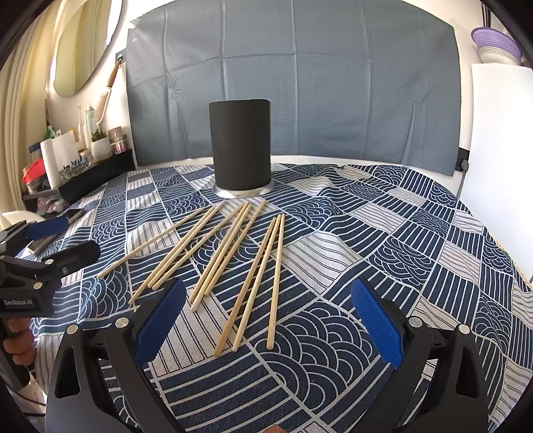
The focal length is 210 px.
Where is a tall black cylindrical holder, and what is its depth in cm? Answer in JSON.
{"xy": [239, 124], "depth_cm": 29.0}
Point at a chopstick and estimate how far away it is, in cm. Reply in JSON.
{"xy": [270, 334], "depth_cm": 13.4}
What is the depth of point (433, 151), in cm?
48.1
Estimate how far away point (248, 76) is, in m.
0.464
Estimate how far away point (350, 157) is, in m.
0.551
